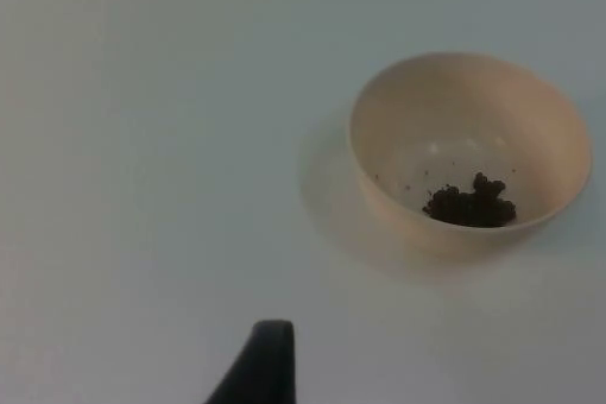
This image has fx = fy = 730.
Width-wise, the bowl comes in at 145mm.
